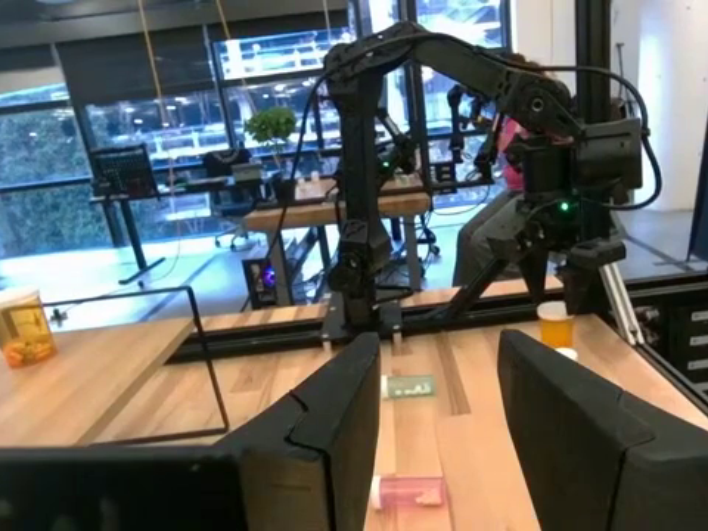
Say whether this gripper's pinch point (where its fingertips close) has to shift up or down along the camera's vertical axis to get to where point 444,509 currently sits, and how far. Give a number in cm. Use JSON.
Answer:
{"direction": "down", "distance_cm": 18.9}

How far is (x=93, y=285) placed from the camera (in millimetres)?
3825

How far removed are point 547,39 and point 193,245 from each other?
3473 millimetres

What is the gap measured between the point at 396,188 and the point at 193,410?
1.63 m

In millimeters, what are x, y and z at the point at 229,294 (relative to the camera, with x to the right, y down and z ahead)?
(-867, 204, 3441)

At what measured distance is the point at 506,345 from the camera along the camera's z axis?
0.10 metres

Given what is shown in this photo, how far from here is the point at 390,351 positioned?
2.274ft

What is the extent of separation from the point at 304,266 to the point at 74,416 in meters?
2.54

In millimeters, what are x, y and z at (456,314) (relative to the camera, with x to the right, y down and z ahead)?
(160, 77, 729)

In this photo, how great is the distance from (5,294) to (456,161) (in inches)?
93.54

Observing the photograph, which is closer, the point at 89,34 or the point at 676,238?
the point at 676,238

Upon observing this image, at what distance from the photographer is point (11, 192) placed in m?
4.46

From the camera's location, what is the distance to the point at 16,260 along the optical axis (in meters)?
4.75

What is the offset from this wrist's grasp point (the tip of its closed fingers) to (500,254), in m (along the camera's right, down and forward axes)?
(0.156, -0.033, 0.451)

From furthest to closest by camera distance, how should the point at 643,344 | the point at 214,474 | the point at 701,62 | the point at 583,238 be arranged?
the point at 701,62, the point at 643,344, the point at 583,238, the point at 214,474

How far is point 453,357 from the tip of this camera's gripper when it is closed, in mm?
560

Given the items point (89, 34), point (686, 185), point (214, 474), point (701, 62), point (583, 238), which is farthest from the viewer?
point (89, 34)

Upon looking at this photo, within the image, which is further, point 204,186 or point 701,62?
point 204,186

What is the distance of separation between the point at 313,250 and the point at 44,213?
2.87 m

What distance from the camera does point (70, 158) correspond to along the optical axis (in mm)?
4383

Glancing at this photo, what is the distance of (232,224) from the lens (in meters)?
4.43

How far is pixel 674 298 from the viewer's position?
691 mm

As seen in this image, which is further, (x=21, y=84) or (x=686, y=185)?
(x=21, y=84)

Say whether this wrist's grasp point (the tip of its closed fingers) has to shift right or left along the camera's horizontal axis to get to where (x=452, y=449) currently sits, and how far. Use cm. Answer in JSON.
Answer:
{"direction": "right", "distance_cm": 8.0}

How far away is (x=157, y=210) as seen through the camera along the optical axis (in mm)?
4384

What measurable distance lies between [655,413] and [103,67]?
4942 mm

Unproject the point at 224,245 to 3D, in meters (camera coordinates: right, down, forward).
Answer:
(-1.182, -0.182, 4.541)
